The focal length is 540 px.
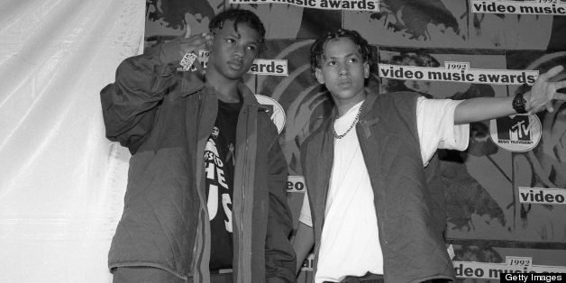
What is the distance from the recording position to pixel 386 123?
1.92 m

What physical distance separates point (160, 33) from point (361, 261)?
160 cm

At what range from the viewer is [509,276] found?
2576mm

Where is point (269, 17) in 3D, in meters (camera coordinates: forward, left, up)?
(2.80, 0.07, 0.64)

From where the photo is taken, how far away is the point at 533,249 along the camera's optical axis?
2.63m

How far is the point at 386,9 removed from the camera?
287cm

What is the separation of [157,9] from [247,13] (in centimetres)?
66

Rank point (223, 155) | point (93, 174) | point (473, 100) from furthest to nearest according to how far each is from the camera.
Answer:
point (93, 174)
point (223, 155)
point (473, 100)

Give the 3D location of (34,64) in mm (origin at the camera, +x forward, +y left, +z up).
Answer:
(2469, 1136, 353)

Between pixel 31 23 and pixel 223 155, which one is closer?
pixel 223 155

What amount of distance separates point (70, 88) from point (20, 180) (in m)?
0.47

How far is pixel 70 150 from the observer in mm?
2445

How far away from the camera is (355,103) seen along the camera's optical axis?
7.04ft

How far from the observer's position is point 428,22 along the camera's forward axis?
113 inches

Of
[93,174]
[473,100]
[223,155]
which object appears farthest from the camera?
[93,174]

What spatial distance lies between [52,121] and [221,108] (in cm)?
85

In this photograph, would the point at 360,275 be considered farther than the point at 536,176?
No

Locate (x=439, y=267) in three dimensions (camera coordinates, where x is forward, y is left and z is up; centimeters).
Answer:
(163, -47, -38)

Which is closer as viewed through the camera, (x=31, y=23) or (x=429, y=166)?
(x=429, y=166)

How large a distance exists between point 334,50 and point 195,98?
0.59 metres

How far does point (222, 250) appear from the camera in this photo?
1.88 m

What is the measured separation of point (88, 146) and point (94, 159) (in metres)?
0.06

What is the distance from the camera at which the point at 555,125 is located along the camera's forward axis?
2.78 meters
